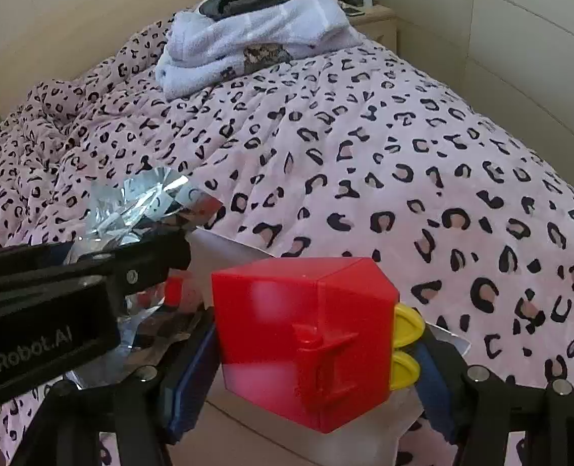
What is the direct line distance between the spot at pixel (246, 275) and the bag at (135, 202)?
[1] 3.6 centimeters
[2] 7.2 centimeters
2
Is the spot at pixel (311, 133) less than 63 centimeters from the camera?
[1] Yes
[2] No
1
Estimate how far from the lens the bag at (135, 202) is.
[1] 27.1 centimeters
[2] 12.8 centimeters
2
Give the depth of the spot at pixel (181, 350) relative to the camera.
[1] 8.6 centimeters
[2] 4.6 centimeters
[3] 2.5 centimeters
1
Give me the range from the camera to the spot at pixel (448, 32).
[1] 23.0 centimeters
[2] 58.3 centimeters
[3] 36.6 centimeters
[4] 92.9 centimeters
4
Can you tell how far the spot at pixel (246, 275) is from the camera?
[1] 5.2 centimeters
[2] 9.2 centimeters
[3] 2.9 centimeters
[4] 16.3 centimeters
2
